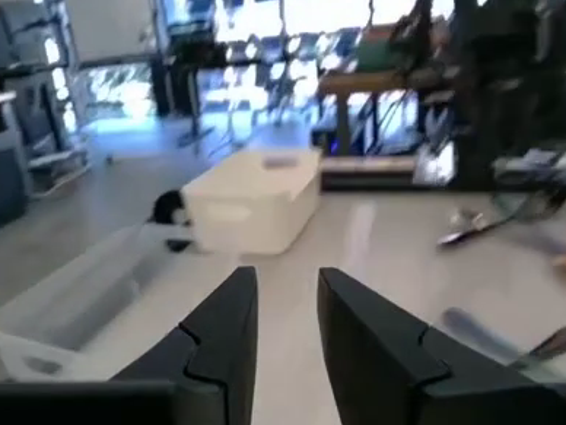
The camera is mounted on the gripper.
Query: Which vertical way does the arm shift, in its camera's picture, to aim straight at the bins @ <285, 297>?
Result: down
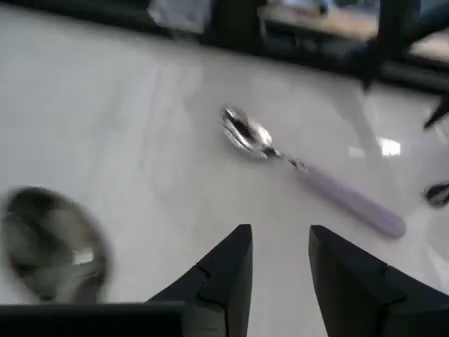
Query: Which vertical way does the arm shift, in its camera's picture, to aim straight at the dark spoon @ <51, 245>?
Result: down
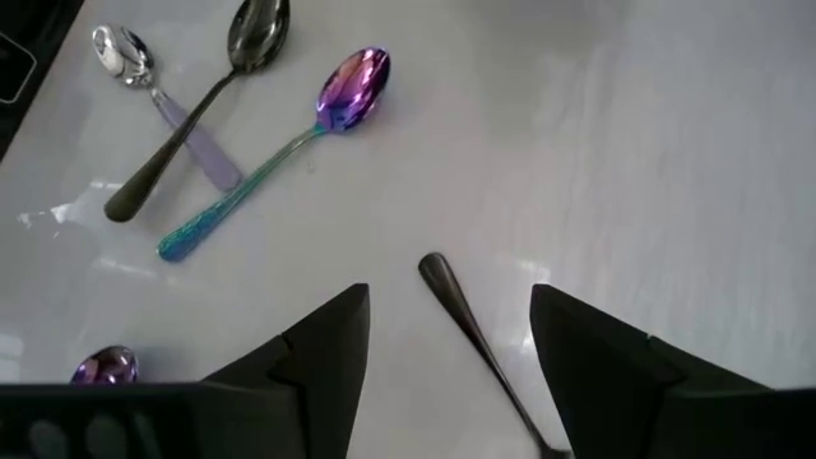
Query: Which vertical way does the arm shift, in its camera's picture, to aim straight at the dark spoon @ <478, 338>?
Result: down
